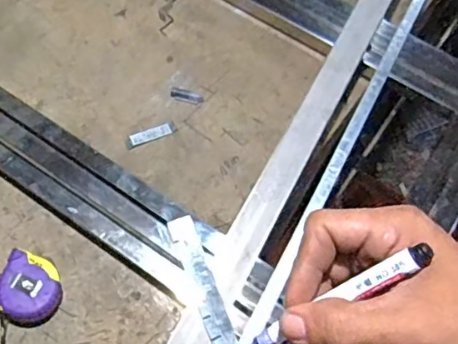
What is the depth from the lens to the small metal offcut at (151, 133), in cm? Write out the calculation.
Opposite edges: (126, 143), (175, 126)
Real size across the view ≈ 6.7 cm
Size in the image = √((175 - 126)² + (143 - 126)²) = 52 px
Focal length ≈ 560 px
Depth = focal length × real size / size in the image = 560 × 6.7 / 52 = 72.2 cm
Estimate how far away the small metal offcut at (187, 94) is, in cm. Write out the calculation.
Opposite edges: (170, 91), (204, 100)
Real size across the view ≈ 4.8 cm
Size in the image = √((204 - 170)² + (100 - 91)²) = 35 px
Depth = focal length × real size / size in the image = 560 × 4.8 / 35 = 76.8 cm
